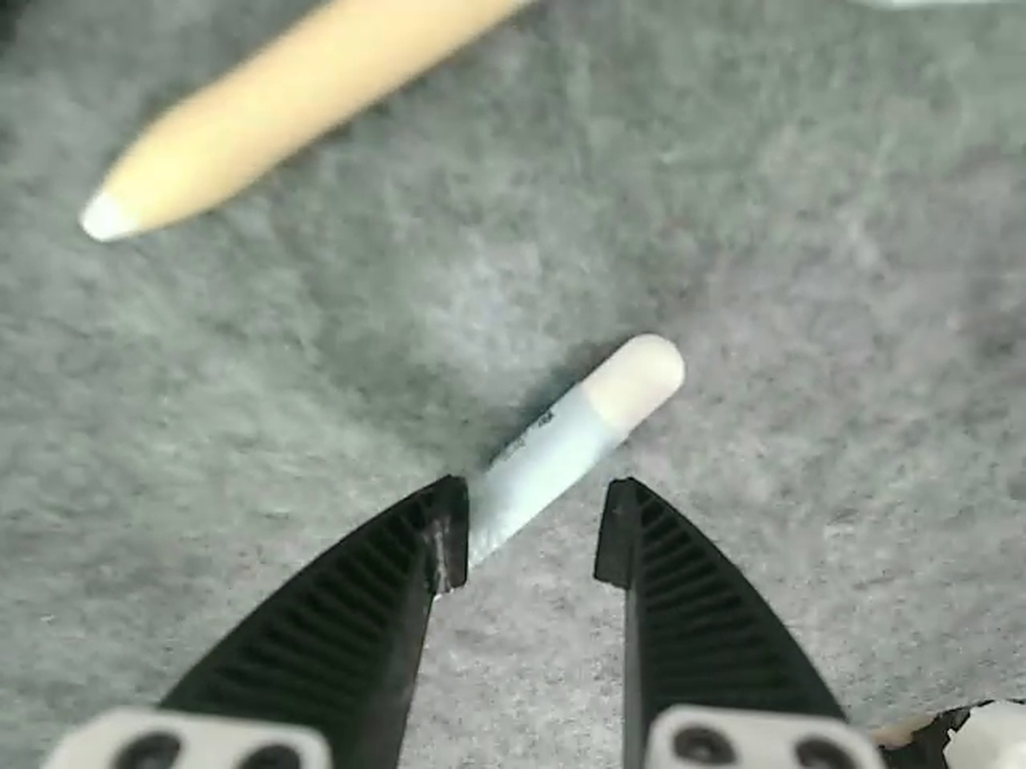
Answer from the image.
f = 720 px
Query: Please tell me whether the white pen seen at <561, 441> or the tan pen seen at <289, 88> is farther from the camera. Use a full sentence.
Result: Comparing the white pen seen at <561, 441> with the tan pen seen at <289, 88>, the object at greater depth is the white pen.
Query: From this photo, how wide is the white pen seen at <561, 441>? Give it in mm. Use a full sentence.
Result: Edge to edge, the white pen seen at <561, 441> spans 12 millimetres.
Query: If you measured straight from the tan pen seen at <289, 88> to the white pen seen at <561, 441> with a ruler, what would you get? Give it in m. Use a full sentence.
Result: A straight line from the tan pen seen at <289, 88> to the white pen seen at <561, 441> would be 0.064 metres long.
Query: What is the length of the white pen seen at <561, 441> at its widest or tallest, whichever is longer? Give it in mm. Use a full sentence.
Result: The estimate for the length of the white pen seen at <561, 441> is 46 millimetres.
